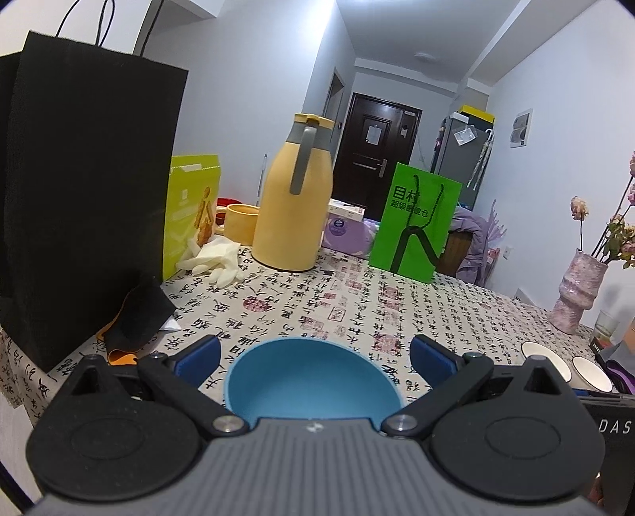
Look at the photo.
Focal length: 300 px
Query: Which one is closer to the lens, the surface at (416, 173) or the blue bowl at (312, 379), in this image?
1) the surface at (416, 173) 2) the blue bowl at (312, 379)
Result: 2) the blue bowl at (312, 379)
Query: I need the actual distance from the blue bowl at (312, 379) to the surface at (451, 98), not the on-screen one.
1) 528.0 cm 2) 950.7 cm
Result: 1) 528.0 cm
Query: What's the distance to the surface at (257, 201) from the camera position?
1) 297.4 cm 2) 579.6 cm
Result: 1) 297.4 cm
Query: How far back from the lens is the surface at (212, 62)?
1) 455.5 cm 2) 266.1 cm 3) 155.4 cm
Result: 2) 266.1 cm
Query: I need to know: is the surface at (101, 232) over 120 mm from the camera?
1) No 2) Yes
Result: 2) Yes
